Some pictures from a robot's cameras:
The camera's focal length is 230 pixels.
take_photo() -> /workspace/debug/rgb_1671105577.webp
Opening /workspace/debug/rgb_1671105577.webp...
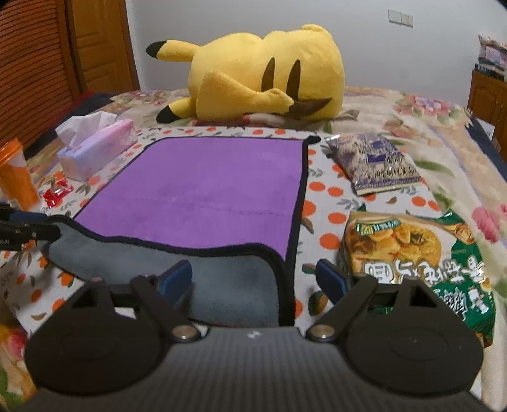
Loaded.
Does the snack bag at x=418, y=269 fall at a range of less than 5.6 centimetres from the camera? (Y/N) N
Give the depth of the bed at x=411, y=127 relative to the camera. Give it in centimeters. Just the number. 49.3
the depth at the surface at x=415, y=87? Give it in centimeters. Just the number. 115.0
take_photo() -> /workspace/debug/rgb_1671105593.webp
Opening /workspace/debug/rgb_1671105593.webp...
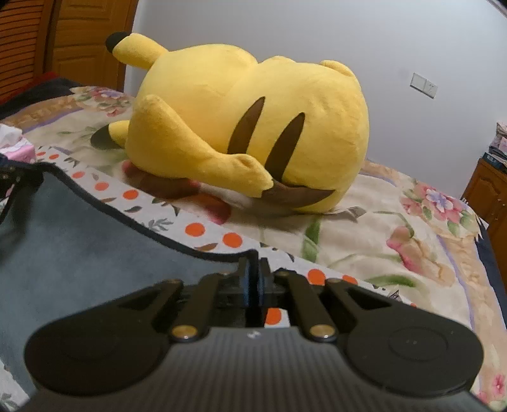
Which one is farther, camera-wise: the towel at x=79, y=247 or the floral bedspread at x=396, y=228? floral bedspread
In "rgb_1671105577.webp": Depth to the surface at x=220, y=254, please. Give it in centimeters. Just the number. 19.3
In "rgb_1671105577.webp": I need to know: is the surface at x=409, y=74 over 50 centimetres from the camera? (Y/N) Y
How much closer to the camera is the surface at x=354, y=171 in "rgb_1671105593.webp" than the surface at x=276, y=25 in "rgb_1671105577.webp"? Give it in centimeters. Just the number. 87.6
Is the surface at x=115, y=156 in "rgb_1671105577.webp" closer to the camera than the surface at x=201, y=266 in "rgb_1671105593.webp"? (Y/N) N
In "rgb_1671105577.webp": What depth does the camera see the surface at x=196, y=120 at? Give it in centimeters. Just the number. 55.5
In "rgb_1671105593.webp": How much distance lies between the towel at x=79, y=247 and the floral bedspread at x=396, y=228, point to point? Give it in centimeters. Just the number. 48.4
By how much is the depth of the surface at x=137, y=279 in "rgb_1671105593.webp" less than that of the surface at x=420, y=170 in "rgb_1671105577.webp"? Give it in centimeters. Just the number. 16.4
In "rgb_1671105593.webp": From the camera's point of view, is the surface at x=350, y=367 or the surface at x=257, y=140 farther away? surface at x=257, y=140
